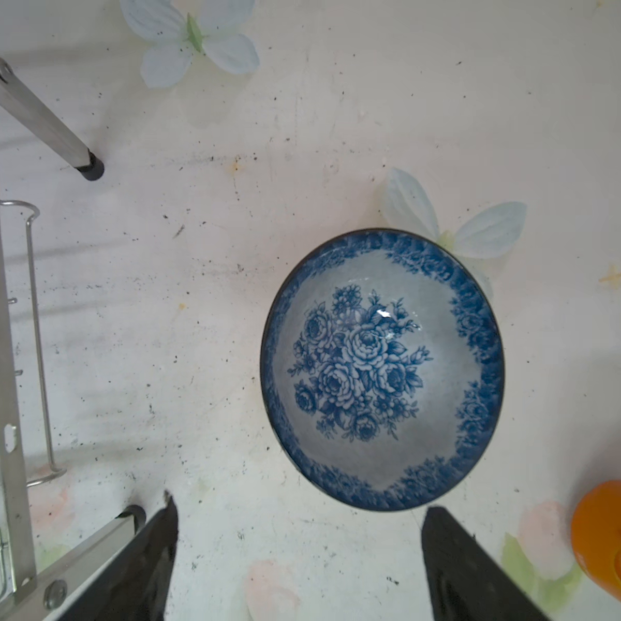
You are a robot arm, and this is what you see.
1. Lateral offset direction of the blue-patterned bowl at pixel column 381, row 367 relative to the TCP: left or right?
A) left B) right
B) right
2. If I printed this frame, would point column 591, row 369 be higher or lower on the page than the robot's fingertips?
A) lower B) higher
B) higher
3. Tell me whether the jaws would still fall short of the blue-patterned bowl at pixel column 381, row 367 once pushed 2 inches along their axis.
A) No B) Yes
B) Yes
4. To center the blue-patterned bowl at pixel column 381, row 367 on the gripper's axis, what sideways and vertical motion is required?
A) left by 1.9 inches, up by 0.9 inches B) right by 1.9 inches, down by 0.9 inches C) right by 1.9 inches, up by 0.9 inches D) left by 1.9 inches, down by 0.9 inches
B) right by 1.9 inches, down by 0.9 inches
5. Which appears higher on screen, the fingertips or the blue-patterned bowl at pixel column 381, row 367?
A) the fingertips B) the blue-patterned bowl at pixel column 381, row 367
B) the blue-patterned bowl at pixel column 381, row 367
